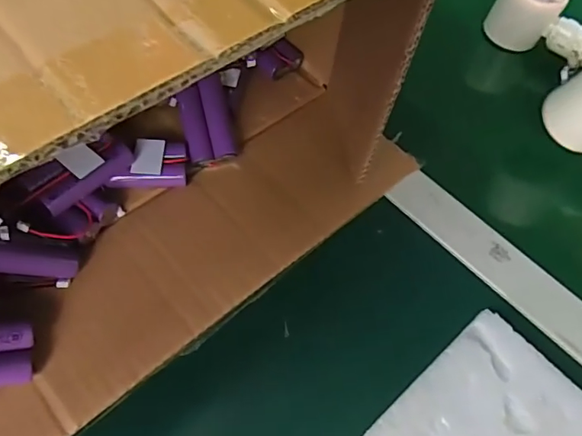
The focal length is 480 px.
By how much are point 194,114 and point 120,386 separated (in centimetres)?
19.7

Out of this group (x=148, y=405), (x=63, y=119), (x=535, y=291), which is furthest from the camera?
(x=535, y=291)

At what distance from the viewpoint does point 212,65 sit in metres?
0.130

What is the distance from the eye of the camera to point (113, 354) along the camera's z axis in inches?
10.94

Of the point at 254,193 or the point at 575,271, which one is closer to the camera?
the point at 254,193

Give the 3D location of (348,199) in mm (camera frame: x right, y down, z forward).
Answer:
(43, -14, 361)

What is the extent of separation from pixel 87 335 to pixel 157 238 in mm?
77

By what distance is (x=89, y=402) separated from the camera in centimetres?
26.6

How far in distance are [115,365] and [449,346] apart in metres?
0.205

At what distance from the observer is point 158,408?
0.895 ft

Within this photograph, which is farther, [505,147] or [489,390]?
[505,147]

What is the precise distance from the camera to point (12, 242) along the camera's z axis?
265 millimetres

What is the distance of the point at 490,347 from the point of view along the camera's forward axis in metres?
0.307

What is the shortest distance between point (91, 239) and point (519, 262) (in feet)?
0.988

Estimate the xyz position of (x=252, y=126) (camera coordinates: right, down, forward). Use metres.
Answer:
(-0.031, -0.074, 0.387)

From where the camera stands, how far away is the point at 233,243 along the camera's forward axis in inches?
12.90

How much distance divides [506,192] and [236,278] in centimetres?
30.4

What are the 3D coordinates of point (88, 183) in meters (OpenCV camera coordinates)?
(-0.132, -0.023, 0.305)

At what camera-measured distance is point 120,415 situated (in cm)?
26.8

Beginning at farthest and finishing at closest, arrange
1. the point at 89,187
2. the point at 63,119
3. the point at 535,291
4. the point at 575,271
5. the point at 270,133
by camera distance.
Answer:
the point at 575,271, the point at 270,133, the point at 535,291, the point at 89,187, the point at 63,119

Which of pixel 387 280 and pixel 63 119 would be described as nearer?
pixel 63 119

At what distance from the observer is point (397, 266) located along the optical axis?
1.124ft
